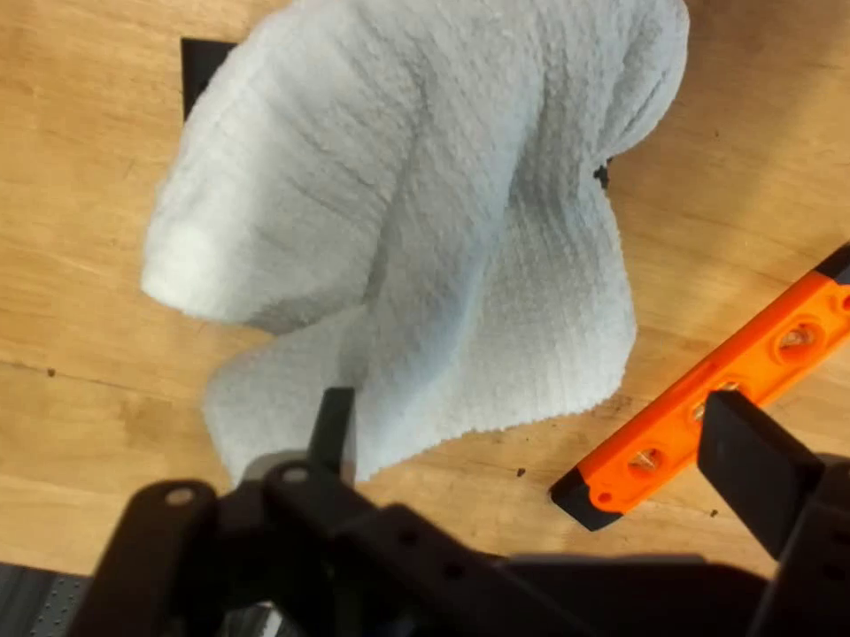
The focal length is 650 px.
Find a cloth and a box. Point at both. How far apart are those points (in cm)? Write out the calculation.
Cloth: at (442, 220), depth ≈ 17.4 cm
Box: at (198, 64), depth ≈ 18.8 cm
Difference in the image plane ≈ 8.4 cm
Depth difference = 18.8 − 17.4 = 1.4 cm
Straight-line distance = √(difference in the image plane² + depth difference²) = √(8.4² + 1.4²) = 8.5 cm
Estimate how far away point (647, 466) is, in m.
0.408
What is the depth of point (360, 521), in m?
0.094
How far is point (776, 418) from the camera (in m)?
0.407
